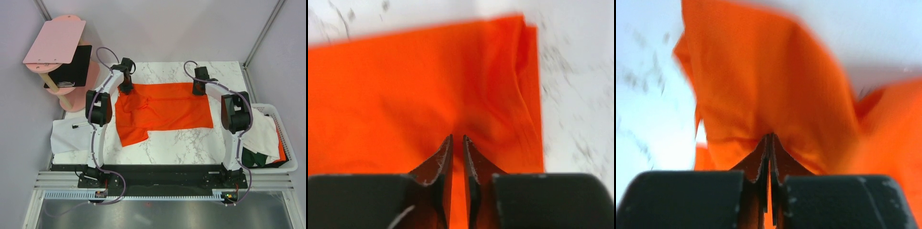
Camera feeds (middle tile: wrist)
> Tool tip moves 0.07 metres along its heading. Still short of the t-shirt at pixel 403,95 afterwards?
No.
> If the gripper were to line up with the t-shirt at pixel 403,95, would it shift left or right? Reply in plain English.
With respect to the fingers, the t-shirt at pixel 403,95 is located on the left.
